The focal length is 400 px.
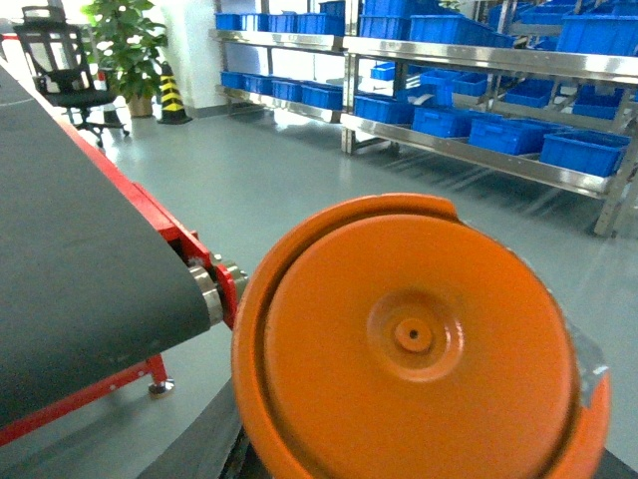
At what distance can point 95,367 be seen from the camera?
16.96 inches

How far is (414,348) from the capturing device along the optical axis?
7.1 cm

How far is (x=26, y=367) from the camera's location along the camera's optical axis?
1.282ft

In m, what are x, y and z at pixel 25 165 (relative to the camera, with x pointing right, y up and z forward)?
(-0.625, 0.175, 0.831)

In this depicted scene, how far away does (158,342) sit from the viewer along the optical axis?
0.474 meters

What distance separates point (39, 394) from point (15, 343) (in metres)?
0.056

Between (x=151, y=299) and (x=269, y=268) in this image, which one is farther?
(x=151, y=299)

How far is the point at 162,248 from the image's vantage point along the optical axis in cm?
55.1

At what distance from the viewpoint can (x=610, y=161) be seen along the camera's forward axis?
2.101 m

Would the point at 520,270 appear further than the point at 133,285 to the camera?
No

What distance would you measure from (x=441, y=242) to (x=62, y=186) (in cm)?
84.8

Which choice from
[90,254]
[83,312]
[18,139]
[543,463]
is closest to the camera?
[543,463]

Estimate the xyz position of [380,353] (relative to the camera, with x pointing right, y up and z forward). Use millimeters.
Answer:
(10, -19, 71)

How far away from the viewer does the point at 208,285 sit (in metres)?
0.519

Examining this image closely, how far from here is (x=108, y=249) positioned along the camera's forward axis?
1.793ft

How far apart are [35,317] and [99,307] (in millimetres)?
59

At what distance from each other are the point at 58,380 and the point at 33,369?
0.085 ft

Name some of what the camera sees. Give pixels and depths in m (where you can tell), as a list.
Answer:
- round orange cap (413, 343): 0.071 m
- office chair (60, 60)
